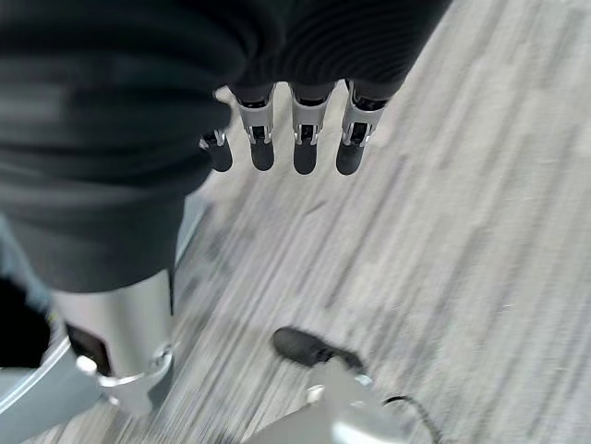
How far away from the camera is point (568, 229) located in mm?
591

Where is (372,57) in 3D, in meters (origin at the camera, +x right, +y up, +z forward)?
(0.022, 0.042, 0.069)

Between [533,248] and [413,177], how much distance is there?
0.28 metres

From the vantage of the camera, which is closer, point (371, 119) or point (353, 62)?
point (353, 62)

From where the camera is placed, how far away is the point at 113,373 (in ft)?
0.23

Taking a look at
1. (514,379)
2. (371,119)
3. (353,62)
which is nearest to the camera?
(353,62)

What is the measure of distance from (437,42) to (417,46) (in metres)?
0.83

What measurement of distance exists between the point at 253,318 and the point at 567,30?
1.00 meters

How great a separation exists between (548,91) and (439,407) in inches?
28.82

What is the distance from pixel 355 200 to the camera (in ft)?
2.12

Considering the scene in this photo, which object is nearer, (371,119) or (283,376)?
(371,119)

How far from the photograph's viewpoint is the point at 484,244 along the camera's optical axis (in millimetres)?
604

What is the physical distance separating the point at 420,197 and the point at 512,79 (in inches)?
14.25

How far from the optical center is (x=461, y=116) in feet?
2.16

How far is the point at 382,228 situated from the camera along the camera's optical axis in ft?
2.06

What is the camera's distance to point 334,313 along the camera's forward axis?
0.60 metres

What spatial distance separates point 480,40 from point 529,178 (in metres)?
0.36

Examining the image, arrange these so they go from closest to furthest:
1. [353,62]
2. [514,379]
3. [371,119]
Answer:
[353,62]
[371,119]
[514,379]

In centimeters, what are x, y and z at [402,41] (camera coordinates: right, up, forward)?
(2.6, 4.3, 6.3)

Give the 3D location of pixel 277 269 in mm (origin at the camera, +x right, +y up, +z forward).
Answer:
(-8, -72, 633)

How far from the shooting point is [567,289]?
57.0cm

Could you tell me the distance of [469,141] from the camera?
64.5 centimetres

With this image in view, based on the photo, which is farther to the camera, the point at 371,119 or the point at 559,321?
the point at 559,321
